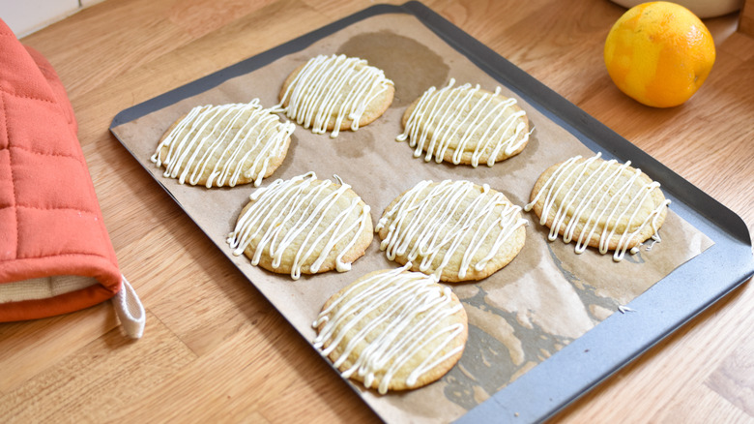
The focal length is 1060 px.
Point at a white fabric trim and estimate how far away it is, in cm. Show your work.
Pixel: (130, 310)
Edge pixels: (121, 276), (137, 338)
Apparent size = sqrt((137 - 121)**2 + (338 - 276)**2) = 64 px
Actual size ~ 3.5 cm
Depth = focal length * actual size / apparent size = 1060 * 3.5 / 64 = 58.0 cm
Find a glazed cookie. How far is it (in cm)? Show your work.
Pixel: (392, 329)
Edge pixels: (317, 331), (466, 327)
Apparent size = sqrt((466 - 317)**2 + (331 - 327)**2) = 149 px
Actual size ~ 8.0 cm
Depth = focal length * actual size / apparent size = 1060 * 8.0 / 149 = 56.9 cm
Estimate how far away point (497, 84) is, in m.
0.72
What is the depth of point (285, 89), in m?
0.71
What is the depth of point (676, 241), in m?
0.61
